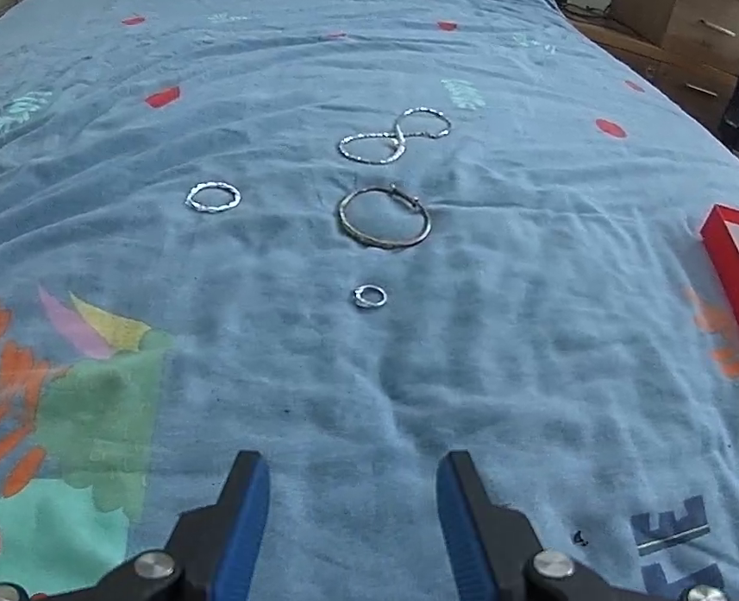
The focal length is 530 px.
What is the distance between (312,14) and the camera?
2.677ft

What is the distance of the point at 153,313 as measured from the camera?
312 millimetres

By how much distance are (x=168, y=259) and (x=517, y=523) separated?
1.020 feet

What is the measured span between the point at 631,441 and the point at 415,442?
13.5cm

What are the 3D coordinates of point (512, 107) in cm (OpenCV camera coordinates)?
(17.8, -24.0, 61.1)

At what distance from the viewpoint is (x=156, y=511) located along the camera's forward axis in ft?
0.759

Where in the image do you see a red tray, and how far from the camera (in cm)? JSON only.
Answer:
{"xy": [737, 298], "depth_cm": 38.5}

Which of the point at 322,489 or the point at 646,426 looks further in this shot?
the point at 646,426

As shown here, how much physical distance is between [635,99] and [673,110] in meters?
0.102

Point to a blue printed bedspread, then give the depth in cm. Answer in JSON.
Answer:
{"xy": [276, 393], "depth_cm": 28.8}

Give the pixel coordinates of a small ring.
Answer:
(371, 298)

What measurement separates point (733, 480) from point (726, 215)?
11.55 inches

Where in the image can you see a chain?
(394, 136)

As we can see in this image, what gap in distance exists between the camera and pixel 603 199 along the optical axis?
1.550 feet

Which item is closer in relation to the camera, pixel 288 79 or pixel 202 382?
pixel 202 382

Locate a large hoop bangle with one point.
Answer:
[385, 218]

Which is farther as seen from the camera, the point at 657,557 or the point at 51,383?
the point at 51,383

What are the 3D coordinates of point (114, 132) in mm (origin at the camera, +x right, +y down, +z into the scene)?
(-241, -162, 446)

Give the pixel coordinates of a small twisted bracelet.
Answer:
(213, 196)

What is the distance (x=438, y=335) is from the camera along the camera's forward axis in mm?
329

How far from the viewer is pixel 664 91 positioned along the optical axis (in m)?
1.651

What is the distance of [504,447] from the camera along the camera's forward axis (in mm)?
278

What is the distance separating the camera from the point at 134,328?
303mm
